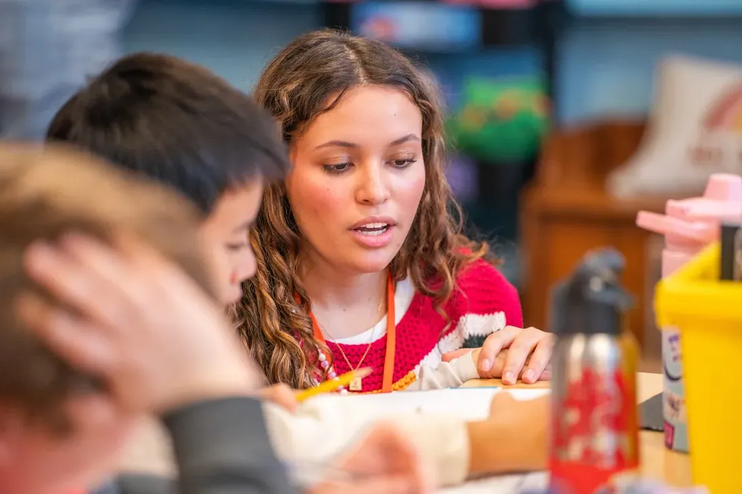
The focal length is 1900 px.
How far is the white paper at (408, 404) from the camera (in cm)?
160.2
